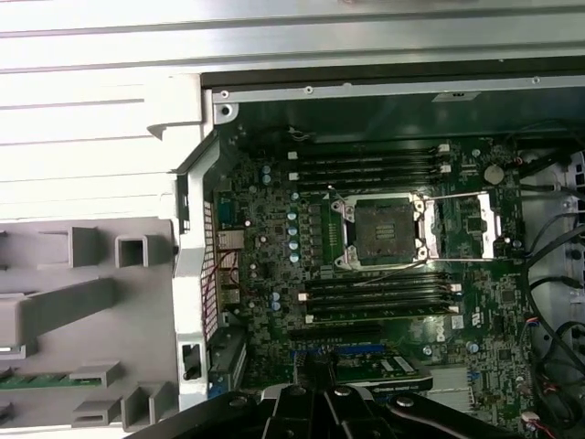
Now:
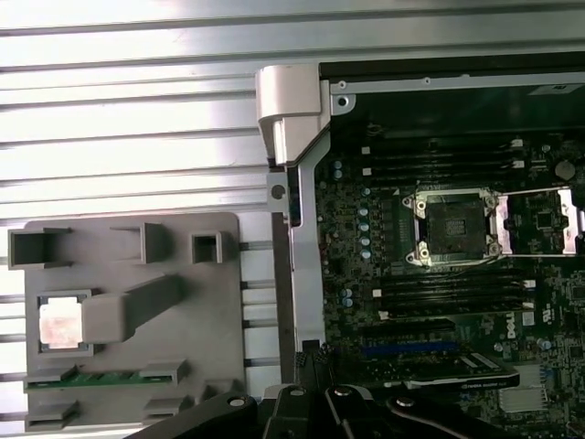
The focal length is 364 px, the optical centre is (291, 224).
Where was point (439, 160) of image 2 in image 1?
[368, 164]
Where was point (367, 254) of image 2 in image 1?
[295, 258]
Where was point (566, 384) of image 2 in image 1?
[494, 387]
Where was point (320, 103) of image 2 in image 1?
[202, 112]
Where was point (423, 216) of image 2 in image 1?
[352, 220]
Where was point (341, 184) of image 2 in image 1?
[271, 188]
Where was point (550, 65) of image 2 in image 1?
[431, 74]
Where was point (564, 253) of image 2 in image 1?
[483, 258]
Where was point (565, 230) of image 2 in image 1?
[484, 234]
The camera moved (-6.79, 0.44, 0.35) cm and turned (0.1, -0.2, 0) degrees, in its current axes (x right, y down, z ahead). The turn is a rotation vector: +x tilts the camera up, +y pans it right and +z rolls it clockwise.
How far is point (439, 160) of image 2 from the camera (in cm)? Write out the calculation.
Match in image 1: (368, 164)
Lens distortion: small
With the camera's turn undone = (368, 164) rotated by (-0.1, 0.2, 0) degrees = (369, 165)
Parallax in x = 369 − 439 = -70 px
Pixels from centre = 369 − 291 = 78 px
Depth = (focal length × move right − pixels from centre × move ahead) ÷ parallax = (364 × (-6.79) − 78 × 0.35) ÷ (-70) = (-2471.56 − 27.3) ÷ (-70) = -2498.86 ÷ (-70) = 35.7 cm
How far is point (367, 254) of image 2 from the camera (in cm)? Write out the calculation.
Match in image 1: (295, 258)
Lens distortion: small
With the camera's turn undone = (295, 258) rotated by (-0.1, 0.2, 0) degrees = (296, 259)
Parallax in x = 296 − 367 = -71 px
Pixels from centre = 296 − 291 = 5 px
Depth = (focal length × move right − pixels from centre × move ahead) ÷ parallax = (364 × (-6.79) − 5 × 0.35) ÷ (-71) = (-2471.56 − 1.75) ÷ (-71) = -2473.31 ÷ (-71) = 34.8 cm
